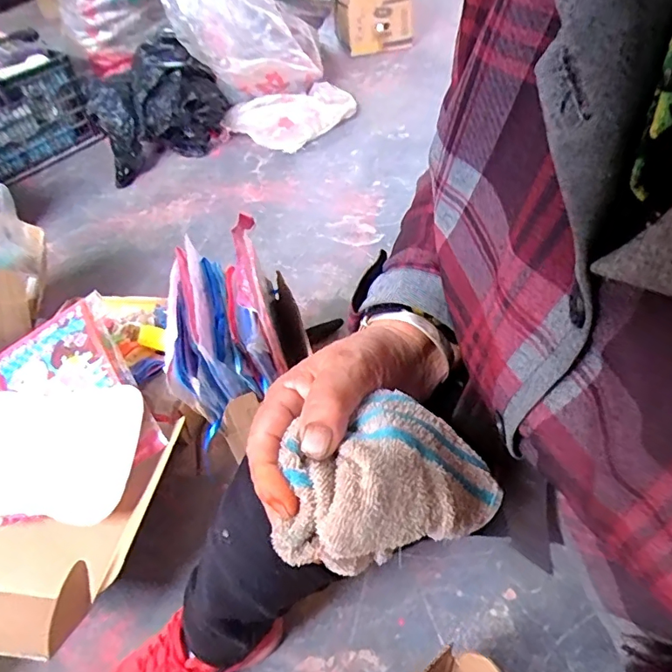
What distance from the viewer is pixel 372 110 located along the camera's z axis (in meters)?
1.741

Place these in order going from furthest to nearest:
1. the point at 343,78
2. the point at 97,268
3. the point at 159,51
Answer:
the point at 343,78 > the point at 159,51 > the point at 97,268

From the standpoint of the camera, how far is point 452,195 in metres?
0.270

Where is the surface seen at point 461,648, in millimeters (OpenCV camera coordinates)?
(150, 374, 595)

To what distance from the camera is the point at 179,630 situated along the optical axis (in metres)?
0.549

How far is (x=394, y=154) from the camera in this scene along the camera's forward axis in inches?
60.23

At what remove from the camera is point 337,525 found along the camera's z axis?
189 millimetres

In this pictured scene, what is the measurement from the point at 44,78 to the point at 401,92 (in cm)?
119.7

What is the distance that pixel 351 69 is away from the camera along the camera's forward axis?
228.1cm

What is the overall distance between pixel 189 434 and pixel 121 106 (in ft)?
3.835

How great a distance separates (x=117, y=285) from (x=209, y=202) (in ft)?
1.243

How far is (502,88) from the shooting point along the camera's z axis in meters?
0.220

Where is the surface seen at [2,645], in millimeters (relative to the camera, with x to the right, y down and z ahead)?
(-356, 330, 529)

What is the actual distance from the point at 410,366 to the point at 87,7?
1991mm

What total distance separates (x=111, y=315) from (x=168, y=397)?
0.785 ft

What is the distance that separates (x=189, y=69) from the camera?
1.633 metres

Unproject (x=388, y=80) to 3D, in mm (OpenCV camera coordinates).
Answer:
(205, -993, 1931)

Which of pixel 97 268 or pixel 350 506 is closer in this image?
pixel 350 506

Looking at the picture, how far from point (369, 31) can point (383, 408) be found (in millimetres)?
2327

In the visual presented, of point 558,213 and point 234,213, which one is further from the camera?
point 234,213

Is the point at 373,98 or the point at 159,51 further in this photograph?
the point at 373,98

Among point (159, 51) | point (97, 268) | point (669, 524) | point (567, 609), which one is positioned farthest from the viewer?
point (159, 51)

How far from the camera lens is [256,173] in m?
1.491
